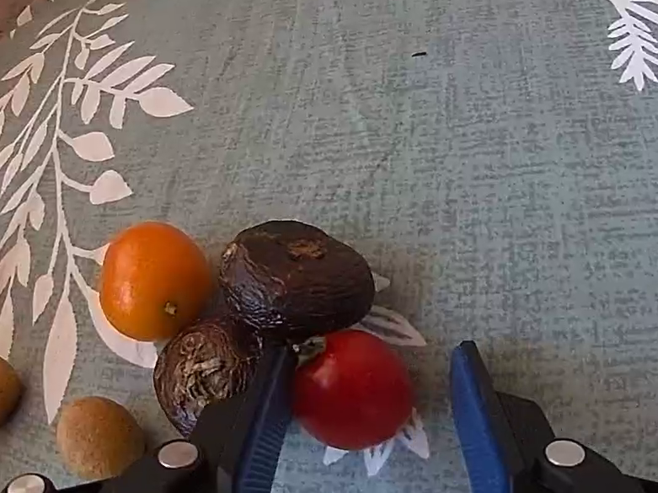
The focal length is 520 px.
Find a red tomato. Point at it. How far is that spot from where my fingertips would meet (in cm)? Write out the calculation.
Where the fingertips would meet: pixel (370, 371), depth ≈ 12.9 cm
Red tomato: pixel (351, 396), depth ≈ 11.1 cm
Forward = object depth - fingertip depth = 11.1 - 12.9 = -1.8 cm
Right of the fingertips ≈ -0.4 cm
Down from the fingertips ≈ 0.1 cm
Total distance = sqrt(forward^2 + right^2 + down^2) = sqrt((-1.8)^2 + (-0.4)^2 + 0.1^2) = 1.8 cm
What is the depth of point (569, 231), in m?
0.140
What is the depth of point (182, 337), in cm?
13.8
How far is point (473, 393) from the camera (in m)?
0.096
